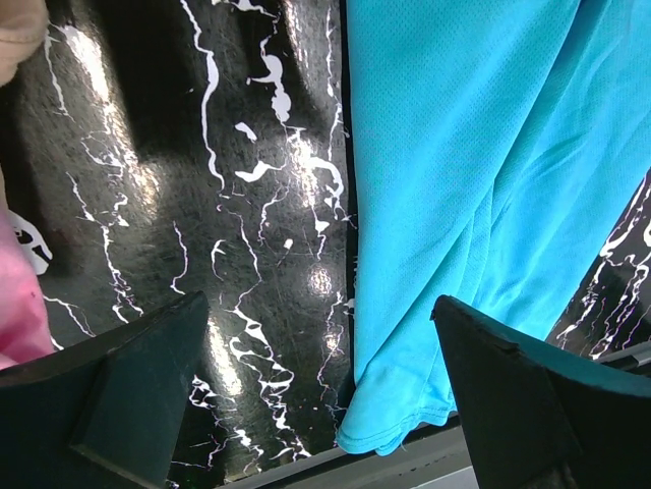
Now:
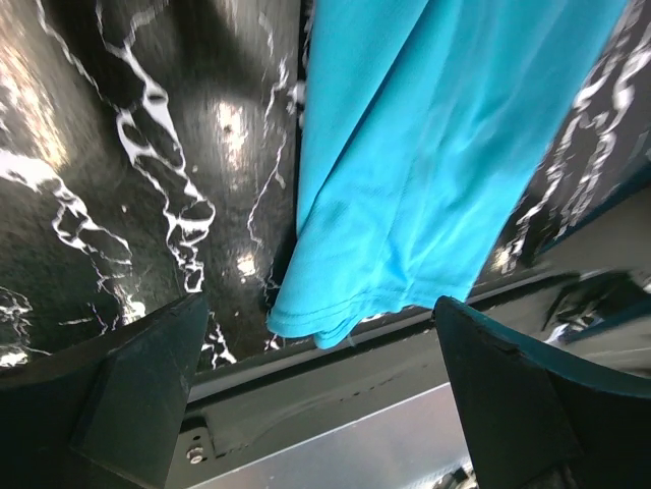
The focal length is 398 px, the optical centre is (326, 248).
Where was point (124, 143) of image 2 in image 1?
[233, 351]
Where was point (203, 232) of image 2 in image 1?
[286, 387]
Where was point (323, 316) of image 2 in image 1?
[379, 437]
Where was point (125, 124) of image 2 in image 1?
[234, 342]
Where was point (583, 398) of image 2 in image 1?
on the gripper
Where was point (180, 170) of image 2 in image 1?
[269, 358]
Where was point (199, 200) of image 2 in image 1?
[283, 370]
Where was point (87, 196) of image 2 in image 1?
[210, 379]
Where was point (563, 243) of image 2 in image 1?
hidden
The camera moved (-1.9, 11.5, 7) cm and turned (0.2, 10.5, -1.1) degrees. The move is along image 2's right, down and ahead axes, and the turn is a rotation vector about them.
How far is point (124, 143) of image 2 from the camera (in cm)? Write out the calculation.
Same point in image 1: (233, 351)
Lens distortion: small
Corrected for the turn = (233, 351) rotated by (-0.2, -10.5, 1.1) degrees = (149, 356)
Parallax in y = 356 - 143 = 213 px
Pixels from centre = 356 - 248 = 108 px
Depth = (focal length × move down - pixels from centre × move ahead) / parallax = (398 × 11.5 - 108 × 7) / 213 = (4577 - 756) / 213 = 3821 / 213 = 17.9 cm
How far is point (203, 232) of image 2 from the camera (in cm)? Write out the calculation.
Same point in image 1: (286, 387)
Lens distortion: small
Corrected for the turn = (286, 387) rotated by (-0.2, -10.5, 1.1) degrees = (207, 392)
Parallax in y = 392 - 232 = 160 px
Pixels from centre = 392 - 248 = 144 px
Depth = (focal length × move down - pixels from centre × move ahead) / parallax = (398 × 11.5 - 144 × 7) / 160 = (4577 - 1008) / 160 = 3569 / 160 = 22.3 cm
